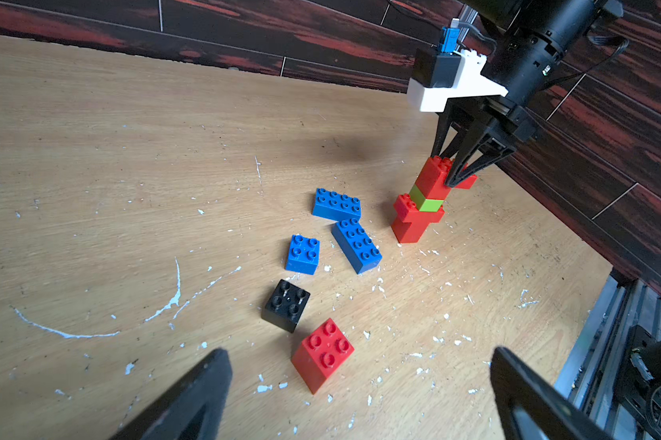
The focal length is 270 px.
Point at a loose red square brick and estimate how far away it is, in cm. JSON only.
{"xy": [322, 353], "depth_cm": 20.5}
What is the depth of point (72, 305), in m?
0.196
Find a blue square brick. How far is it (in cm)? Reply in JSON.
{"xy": [303, 253], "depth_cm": 28.0}
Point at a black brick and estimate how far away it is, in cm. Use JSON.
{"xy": [286, 304], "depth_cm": 23.8}
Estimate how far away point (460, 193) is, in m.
0.553
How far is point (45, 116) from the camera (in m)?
0.296
